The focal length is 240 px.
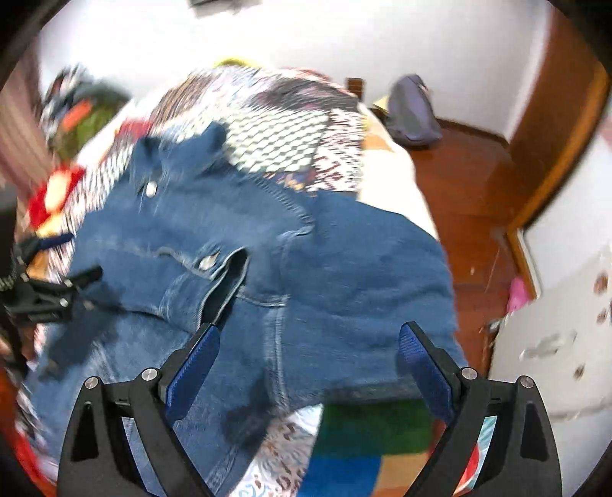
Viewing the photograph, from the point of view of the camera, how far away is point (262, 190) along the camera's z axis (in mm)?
290

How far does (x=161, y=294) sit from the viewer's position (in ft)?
0.692

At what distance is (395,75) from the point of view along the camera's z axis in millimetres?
1096

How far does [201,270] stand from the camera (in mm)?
222

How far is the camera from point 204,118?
0.383 m

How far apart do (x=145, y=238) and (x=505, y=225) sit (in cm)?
146.4

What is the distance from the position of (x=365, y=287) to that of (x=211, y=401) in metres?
0.151

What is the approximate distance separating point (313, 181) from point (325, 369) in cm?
23.3

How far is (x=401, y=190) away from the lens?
276 mm

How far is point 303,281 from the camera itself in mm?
197

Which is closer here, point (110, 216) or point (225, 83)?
point (110, 216)

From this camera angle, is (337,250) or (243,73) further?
(243,73)

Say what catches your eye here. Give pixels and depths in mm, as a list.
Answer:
- purple bag (413, 114): 1098 mm
- jacket (344, 267): 189 mm
- wooden floor (459, 183): 1080 mm

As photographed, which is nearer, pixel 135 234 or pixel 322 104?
pixel 135 234

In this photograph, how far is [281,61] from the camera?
106.7 centimetres

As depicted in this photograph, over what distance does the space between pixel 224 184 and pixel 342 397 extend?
288mm

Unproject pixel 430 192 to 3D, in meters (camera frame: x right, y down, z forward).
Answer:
(0.620, -0.333, 1.051)

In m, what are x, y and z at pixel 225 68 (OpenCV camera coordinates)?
(-0.289, -0.665, 0.585)
